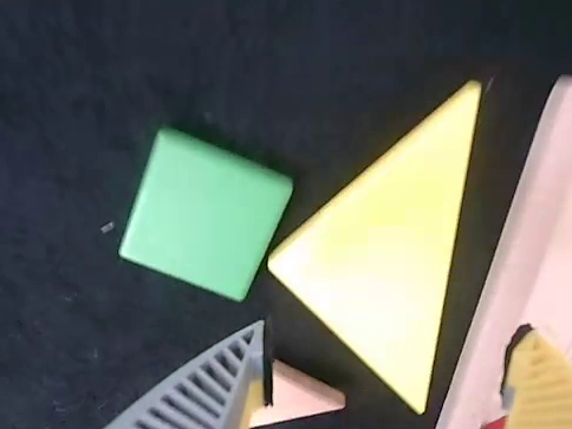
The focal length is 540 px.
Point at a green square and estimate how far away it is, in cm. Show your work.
Position in the image: (205, 213)
Endpoints: (138, 189), (269, 241)
Span in the image = √((269 − 138)² + (241 − 189)²) = 141 px
Physical span ≈ 3.5 cm
Distance from the camera = focal length × physical span ÷ span in the image = 540 × 3.5 ÷ 141 = 13.4 cm
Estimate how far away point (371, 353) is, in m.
0.158
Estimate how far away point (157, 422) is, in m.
0.093
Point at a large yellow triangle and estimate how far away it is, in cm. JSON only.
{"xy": [388, 281], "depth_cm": 14.9}
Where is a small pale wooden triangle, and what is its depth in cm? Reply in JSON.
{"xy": [299, 396], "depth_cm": 16.3}
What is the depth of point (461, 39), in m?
0.121
